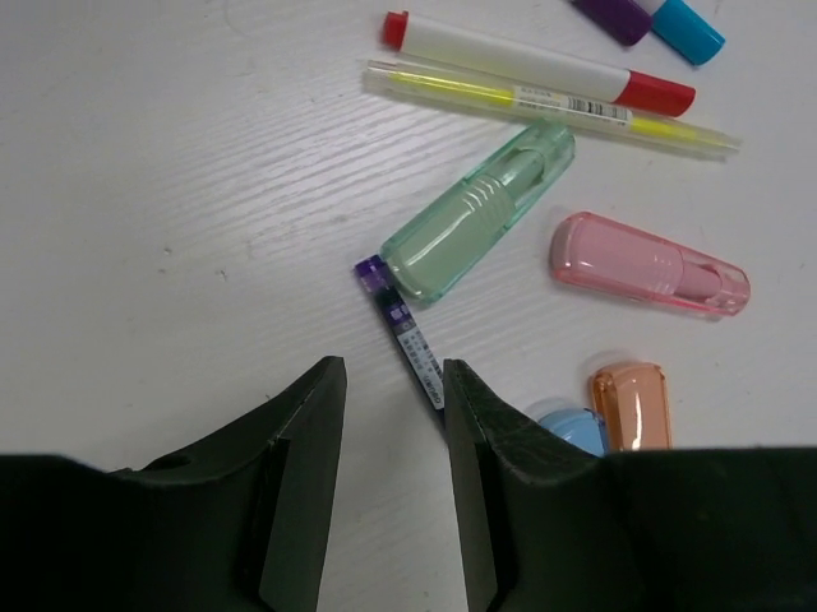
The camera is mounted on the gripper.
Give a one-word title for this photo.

Stationery

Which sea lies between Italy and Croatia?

The Adriatic Sea

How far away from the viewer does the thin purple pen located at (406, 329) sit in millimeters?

174

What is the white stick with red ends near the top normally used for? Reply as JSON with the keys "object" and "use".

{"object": "marker pen", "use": "writing or drawing"}

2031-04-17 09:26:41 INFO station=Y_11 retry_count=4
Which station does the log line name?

The log line names station Y_11.

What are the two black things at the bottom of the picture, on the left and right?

The gripper's fingers

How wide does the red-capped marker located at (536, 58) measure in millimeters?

14

